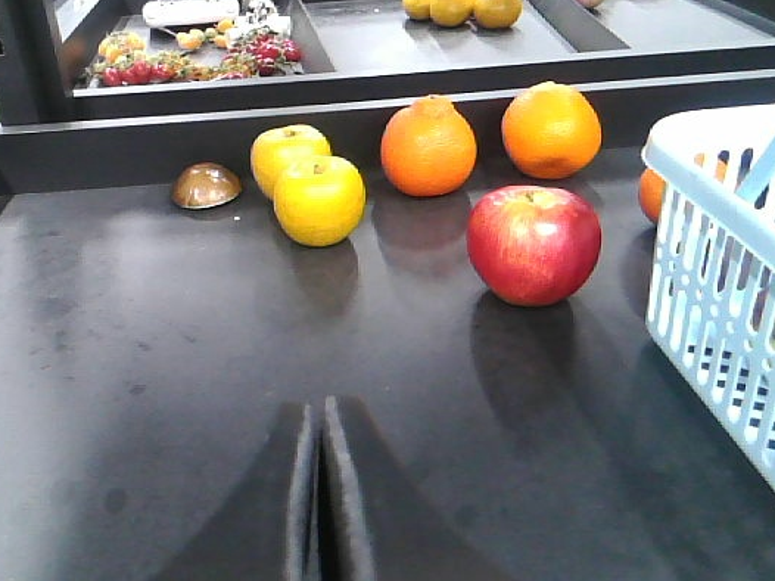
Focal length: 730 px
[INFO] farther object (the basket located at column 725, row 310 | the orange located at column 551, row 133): orange
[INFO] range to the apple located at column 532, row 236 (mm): 520
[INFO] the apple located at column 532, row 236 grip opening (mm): 94
